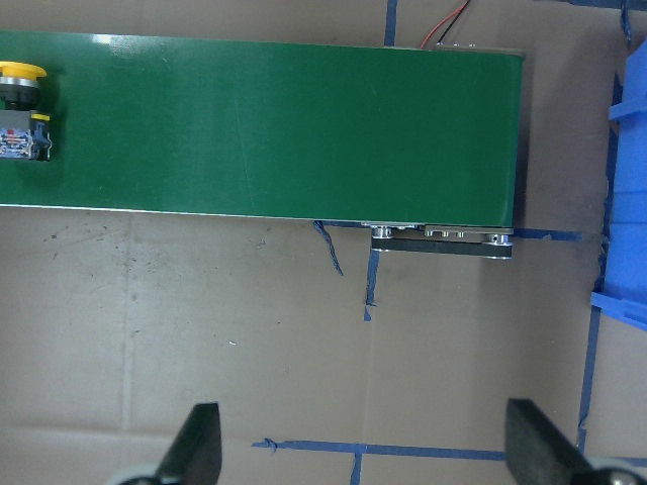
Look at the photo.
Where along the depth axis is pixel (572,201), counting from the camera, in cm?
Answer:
48.5 cm
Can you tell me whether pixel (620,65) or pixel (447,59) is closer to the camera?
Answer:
pixel (447,59)
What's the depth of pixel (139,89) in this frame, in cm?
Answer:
40.7 cm
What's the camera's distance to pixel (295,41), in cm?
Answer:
47.3 cm
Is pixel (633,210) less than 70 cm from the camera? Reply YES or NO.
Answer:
YES
